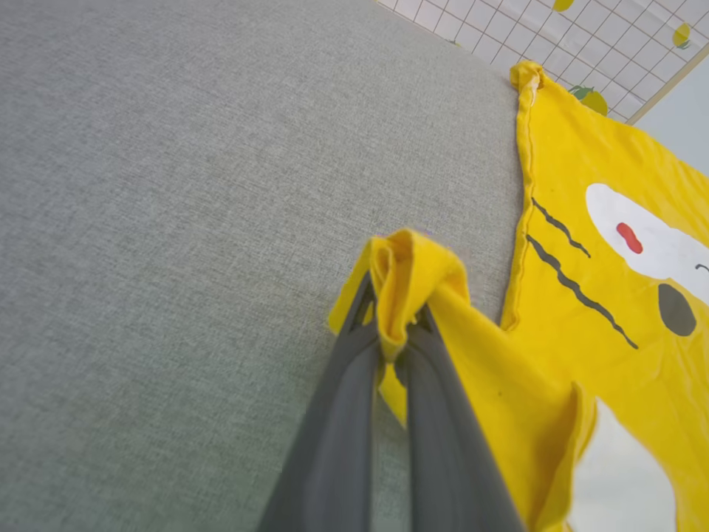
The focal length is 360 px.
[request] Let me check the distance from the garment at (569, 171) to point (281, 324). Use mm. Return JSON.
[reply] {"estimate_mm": 229}
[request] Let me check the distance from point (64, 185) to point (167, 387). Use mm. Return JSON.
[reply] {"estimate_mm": 91}
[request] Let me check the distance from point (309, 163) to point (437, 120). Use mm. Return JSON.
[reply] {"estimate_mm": 103}
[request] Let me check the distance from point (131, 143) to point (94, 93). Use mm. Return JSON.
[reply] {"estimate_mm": 38}
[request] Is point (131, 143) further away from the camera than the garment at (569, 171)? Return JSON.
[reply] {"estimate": false}
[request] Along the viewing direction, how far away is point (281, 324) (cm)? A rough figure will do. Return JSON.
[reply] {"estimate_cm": 14}
